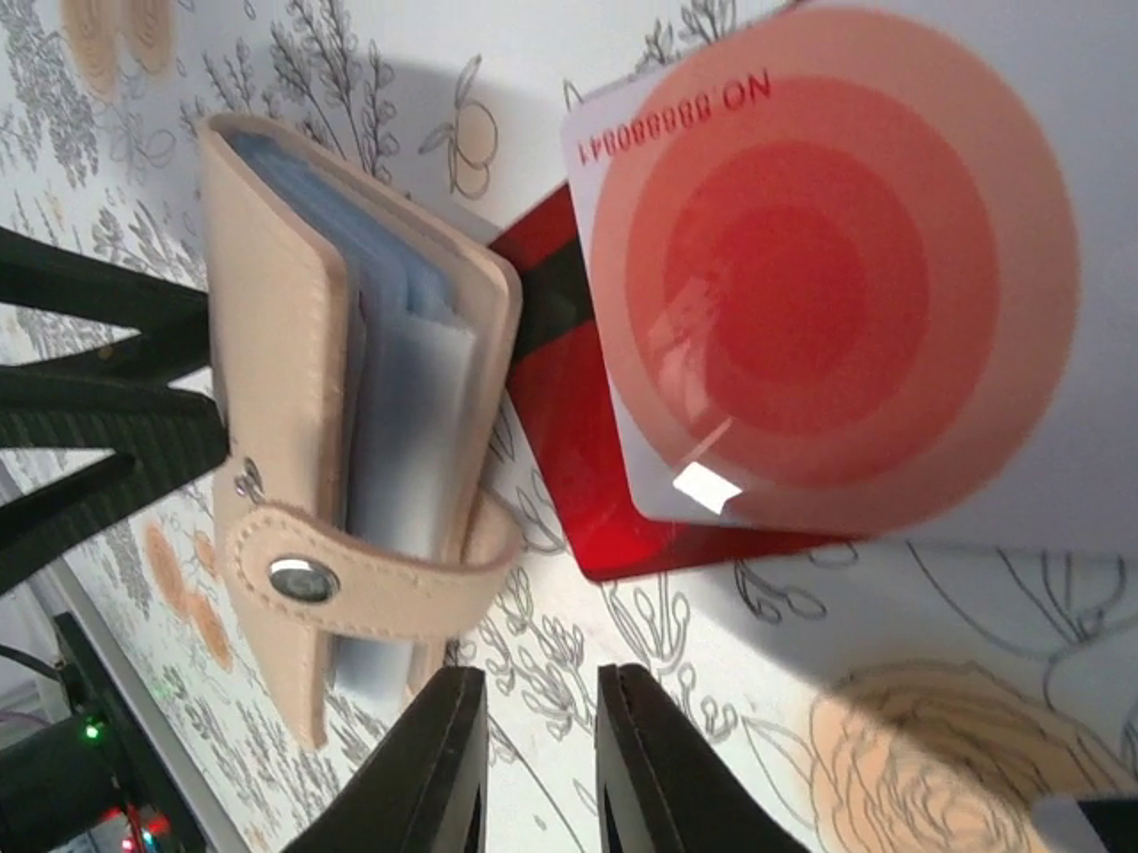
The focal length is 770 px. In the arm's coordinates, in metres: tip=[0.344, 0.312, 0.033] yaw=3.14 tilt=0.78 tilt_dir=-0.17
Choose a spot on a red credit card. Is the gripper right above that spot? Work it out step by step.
Red credit card: at (625, 546)
Where the gripper would land: (664, 630)
Error right in the picture ≈ -0.007 m
Error up in the picture ≈ 0.012 m
Picture right, in the arm's axes = (cos(yaw), sin(yaw)) = (cos(3.14), sin(3.14)) = (-1.000, 0.002)
Picture up, in the arm's axes = (-sin(yaw), cos(yaw)) = (-0.002, -1.000)
Move = error right · picture right + error up · picture up = -0.007 · (-1.000, 0.002) + 0.012 · (-0.002, -1.000) = (0.007, -0.012) m
Target = tip + move = (0.344, 0.312) + (0.007, -0.012) = (0.351, 0.300) m
Distance to move = √(0.007² + (-0.012)²) = 0.014 m
Lined up (within 0.02 m)? 0.014 < 0.02, so yes
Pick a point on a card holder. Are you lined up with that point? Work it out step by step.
Card holder: at (320, 587)
Where the gripper would land: (664, 630)
Error right in the picture ≈ -0.034 m
Error up in the picture ≈ 0.009 m
Picture right, in the arm's axes = (cos(yaw), sin(yaw)) = (cos(3.14), sin(3.14)) = (-1.000, 0.002)
Picture up, in the arm's axes = (-sin(yaw), cos(yaw)) = (-0.002, -1.000)
Move = error right · picture right + error up · picture up = -0.034 · (-1.000, 0.002) + 0.009 · (-0.002, -1.000) = (0.034, -0.009) m
Target = tip + move = (0.344, 0.312) + (0.034, -0.009) = (0.378, 0.303) m
Distance to move = √(0.034² + (-0.009)²) = 0.035 m
Lined up (within 0.02 m)? 0.035 ≥ 0.02, so no
